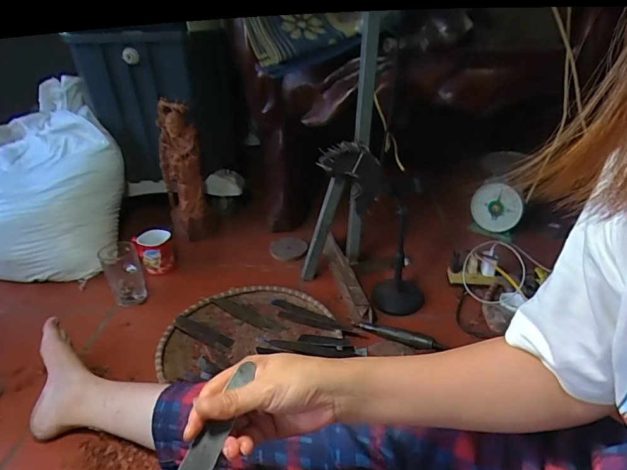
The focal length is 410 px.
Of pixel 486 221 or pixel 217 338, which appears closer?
pixel 217 338

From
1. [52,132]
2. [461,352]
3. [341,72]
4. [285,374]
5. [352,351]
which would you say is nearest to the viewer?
[285,374]

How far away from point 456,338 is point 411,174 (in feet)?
1.344

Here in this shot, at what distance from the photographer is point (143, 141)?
119.8cm

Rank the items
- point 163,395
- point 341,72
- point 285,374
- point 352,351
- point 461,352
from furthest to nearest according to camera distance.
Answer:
point 341,72
point 352,351
point 163,395
point 461,352
point 285,374

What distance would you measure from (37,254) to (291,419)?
2.893ft

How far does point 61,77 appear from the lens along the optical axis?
3.742ft

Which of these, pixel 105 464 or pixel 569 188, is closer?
pixel 105 464

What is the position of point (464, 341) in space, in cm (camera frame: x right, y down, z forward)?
(28.7, 20.2, 78.0)

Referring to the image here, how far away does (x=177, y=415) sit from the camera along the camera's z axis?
0.568m

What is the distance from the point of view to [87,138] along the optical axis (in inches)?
42.08

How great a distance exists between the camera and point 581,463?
376 mm

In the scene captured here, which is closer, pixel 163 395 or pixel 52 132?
pixel 163 395

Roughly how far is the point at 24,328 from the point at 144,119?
600mm

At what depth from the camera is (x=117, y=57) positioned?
40.52 inches

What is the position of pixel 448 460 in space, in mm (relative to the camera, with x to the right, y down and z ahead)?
(133, 223, 406)

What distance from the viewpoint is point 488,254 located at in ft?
2.995

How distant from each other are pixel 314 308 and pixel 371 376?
0.536m

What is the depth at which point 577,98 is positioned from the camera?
928mm

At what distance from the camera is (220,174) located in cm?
120.3

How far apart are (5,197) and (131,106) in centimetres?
37.7

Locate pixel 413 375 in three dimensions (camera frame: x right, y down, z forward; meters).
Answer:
(0.086, 0.121, 0.354)

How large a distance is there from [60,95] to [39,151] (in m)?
0.174
